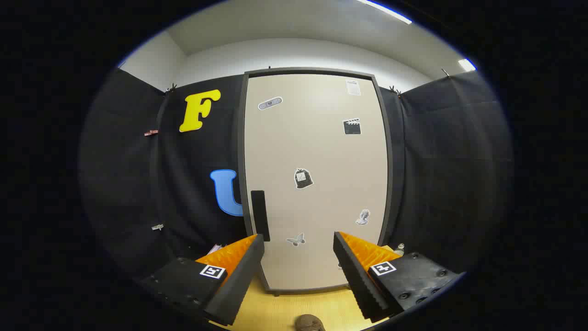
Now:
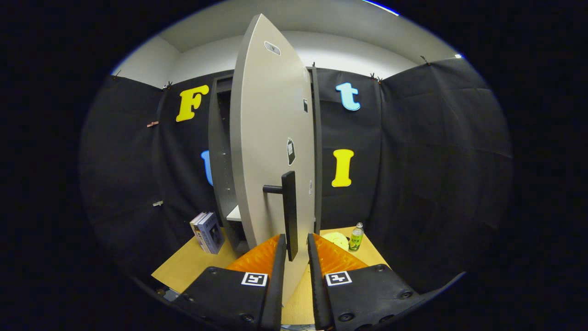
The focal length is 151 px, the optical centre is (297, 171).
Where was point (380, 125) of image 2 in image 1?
[403, 141]
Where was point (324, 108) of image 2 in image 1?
hidden
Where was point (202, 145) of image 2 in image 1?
[212, 162]
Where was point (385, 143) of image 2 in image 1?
[408, 159]
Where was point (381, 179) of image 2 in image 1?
[406, 196]
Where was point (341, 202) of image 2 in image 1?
hidden
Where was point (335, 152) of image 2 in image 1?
hidden
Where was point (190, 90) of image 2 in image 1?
[198, 94]
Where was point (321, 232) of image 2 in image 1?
hidden
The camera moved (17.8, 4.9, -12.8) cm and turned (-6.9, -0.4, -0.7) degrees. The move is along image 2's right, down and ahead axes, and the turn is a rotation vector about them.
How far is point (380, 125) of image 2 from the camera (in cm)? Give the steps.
Match in image 1: (403, 141)
Lens distortion: too large to triangulate
Depth ~ 105.0 cm
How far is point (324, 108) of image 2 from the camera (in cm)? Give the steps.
Match in image 1: hidden, so can't triangulate
Depth ~ 97.9 cm
